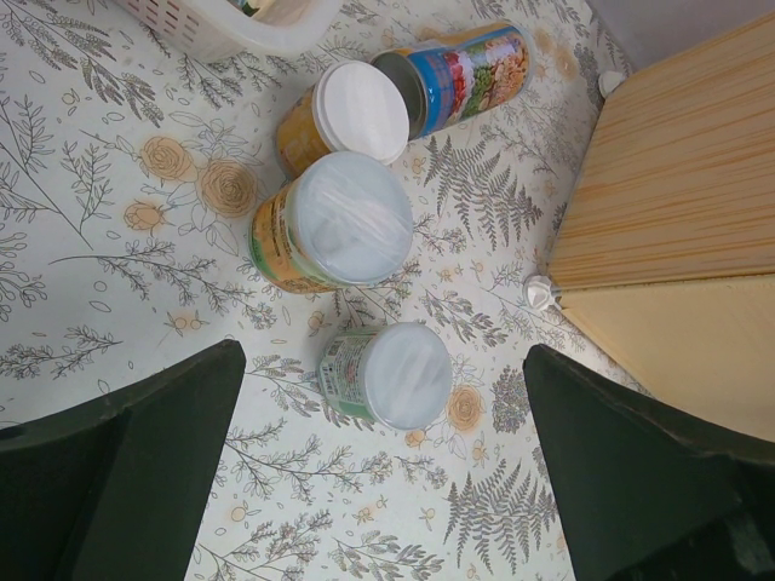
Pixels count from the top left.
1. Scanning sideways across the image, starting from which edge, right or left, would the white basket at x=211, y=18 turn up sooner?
left
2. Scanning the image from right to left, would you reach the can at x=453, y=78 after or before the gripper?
before
